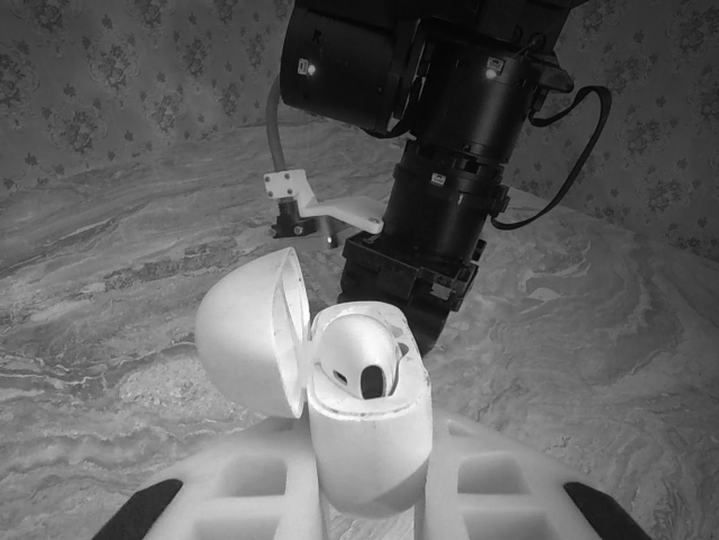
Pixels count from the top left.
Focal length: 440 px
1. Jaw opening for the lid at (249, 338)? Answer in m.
0.019 meters
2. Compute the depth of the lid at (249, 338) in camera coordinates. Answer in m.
0.063 meters
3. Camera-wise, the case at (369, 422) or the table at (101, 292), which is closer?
the case
